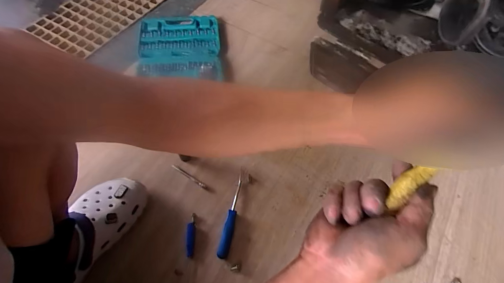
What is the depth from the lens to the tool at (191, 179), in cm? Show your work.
Opposite edges: (172, 164), (210, 191)
Real size across the view ≈ 10.9 cm
Size in pixels = √((210 − 172)² + (191 − 164)²) = 47 px
Focal length ≈ 280 px
Depth = focal length × real size ÷ size in pixels = 280 × 10.9 ÷ 47 = 64.9 cm
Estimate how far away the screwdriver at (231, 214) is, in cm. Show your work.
Opposite edges: (242, 171), (220, 259)
Real size across the view ≈ 19.8 cm
Size in pixels = √((242 − 220)² + (259 − 171)²) = 91 px
Depth = focal length × real size ÷ size in pixels = 280 × 19.8 ÷ 91 = 60.9 cm
